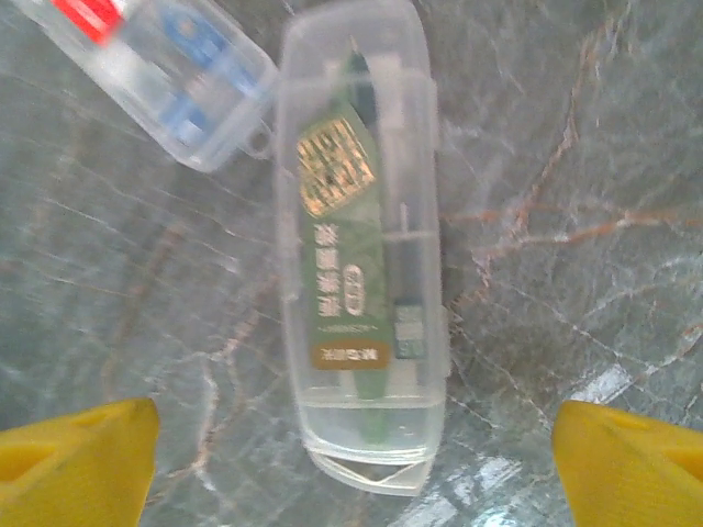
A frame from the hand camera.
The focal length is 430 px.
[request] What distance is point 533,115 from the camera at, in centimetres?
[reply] Roughly 12.7 centimetres.
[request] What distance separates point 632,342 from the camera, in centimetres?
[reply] Close to 12.3 centimetres.
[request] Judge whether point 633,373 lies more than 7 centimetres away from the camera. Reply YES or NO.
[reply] YES
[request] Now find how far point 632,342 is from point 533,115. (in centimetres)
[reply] Around 7.2 centimetres, point to point.
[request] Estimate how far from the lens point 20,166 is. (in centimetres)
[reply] Looks like 15.2 centimetres.
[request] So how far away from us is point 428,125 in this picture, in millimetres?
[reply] Approximately 129 millimetres.
